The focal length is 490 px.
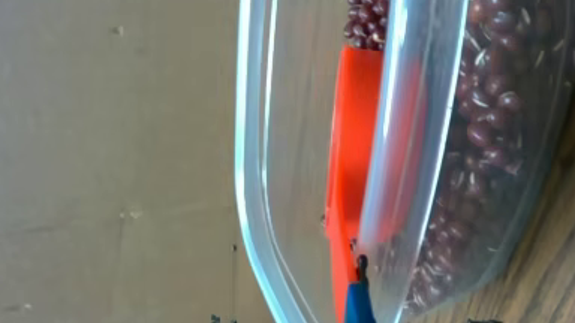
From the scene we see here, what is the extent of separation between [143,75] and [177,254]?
0.214 meters

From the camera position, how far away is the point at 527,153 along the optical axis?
0.130 meters

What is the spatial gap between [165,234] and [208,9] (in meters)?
0.248

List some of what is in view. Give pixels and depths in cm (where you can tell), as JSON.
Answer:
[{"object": "bean-filled clear tub", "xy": [259, 132]}, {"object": "orange scoop", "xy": [358, 132], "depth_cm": 13.7}]

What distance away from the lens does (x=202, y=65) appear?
48.3cm

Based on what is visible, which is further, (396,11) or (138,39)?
(138,39)

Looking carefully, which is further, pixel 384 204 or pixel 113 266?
pixel 113 266

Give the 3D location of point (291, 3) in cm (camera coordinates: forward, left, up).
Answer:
(18.7, -0.2, 6.0)

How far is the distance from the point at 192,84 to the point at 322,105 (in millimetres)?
304

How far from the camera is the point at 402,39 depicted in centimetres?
9.0

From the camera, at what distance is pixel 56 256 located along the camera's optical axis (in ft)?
1.732

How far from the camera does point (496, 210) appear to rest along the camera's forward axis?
0.447 ft

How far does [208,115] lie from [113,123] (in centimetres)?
8.8

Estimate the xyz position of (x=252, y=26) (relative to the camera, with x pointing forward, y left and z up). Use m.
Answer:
(0.190, 0.013, 0.051)

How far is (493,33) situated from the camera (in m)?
0.113

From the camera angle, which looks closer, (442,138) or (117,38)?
(442,138)

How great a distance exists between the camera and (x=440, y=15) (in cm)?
8.8

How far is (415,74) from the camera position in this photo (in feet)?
0.300
